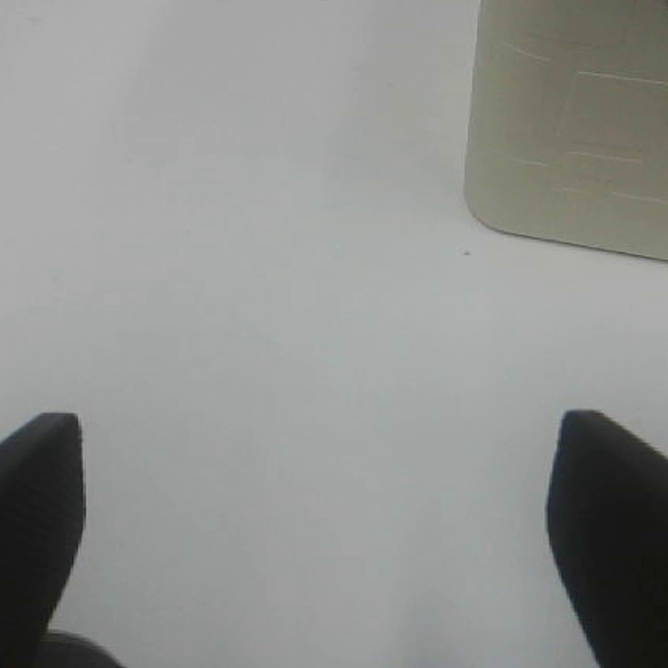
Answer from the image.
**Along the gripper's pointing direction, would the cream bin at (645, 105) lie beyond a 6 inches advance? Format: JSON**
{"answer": true}

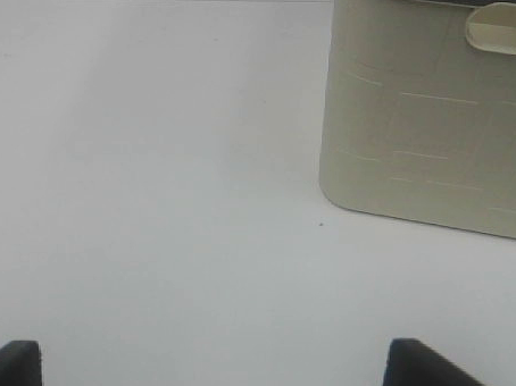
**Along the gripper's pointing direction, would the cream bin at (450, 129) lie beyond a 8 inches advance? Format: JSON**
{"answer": true}

